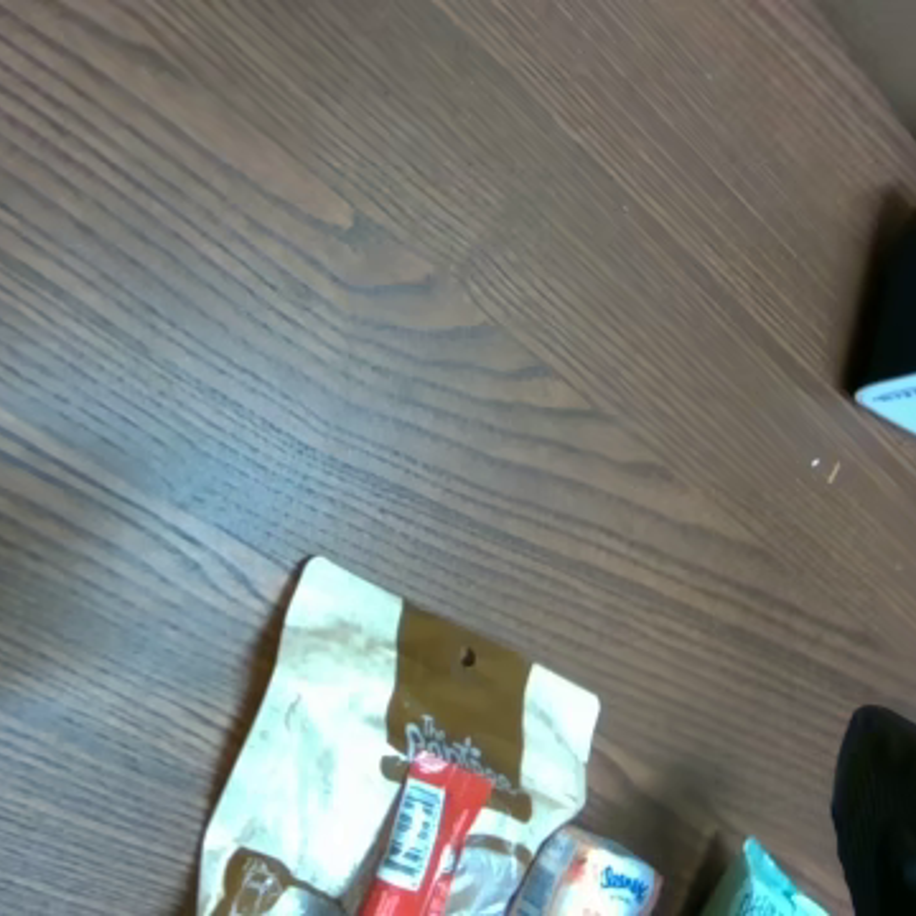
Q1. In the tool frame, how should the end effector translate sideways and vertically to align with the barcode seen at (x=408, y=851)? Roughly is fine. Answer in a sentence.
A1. The sideways and vertical offset from the gripper's axis to the barcode seen at (x=408, y=851) is 6 millimetres to the right and 162 millimetres down.

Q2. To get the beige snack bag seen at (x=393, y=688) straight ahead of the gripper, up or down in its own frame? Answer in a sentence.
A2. In the tool frame, the vertical direction toward the beige snack bag seen at (x=393, y=688) is down.

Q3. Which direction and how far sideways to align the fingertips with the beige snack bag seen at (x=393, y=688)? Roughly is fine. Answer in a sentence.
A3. The left-right offset of the beige snack bag seen at (x=393, y=688) with respect to the end effector is 1 millimetre to the right.

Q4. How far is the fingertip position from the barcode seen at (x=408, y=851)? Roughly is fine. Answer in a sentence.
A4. The distance from the fingertips to the barcode seen at (x=408, y=851) is 199 millimetres.

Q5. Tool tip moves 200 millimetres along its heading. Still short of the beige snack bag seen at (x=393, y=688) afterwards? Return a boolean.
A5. false

